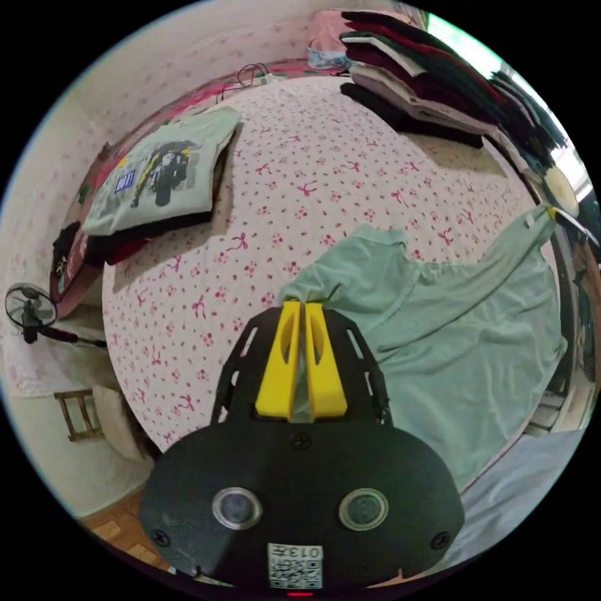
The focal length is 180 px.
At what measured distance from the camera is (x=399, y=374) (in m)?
0.193

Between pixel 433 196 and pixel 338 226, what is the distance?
185mm

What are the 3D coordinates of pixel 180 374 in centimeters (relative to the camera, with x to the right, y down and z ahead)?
(-17.7, 10.1, 20.6)

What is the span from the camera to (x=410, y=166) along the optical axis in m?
0.222

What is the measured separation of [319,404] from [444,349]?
8.64 inches

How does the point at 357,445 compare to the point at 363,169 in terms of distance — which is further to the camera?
the point at 363,169

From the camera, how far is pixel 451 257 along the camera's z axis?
0.195 meters

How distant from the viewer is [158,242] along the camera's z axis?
24.2cm

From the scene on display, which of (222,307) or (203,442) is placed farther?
(222,307)

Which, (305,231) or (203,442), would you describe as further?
(305,231)

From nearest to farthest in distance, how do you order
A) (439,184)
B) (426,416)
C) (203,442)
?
(203,442)
(426,416)
(439,184)

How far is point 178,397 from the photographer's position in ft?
0.662

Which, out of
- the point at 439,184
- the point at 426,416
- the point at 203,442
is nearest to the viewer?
the point at 203,442

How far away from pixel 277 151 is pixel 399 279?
0.987ft

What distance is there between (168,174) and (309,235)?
0.723 ft

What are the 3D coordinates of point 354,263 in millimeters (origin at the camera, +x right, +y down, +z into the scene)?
(65, -52, 213)

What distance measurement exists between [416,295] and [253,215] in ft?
0.817

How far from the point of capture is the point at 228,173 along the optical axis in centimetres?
24.8

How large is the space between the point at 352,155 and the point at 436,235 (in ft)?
0.632

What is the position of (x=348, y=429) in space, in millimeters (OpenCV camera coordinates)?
(15, 42, 49)

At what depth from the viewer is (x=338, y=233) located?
21.4 cm

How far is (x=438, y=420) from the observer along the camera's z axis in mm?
163

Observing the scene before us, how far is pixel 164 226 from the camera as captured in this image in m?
0.206
